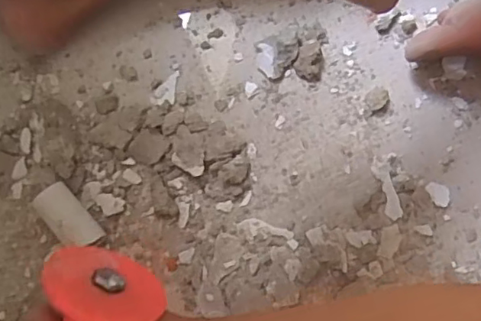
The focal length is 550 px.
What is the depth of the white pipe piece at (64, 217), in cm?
47.8
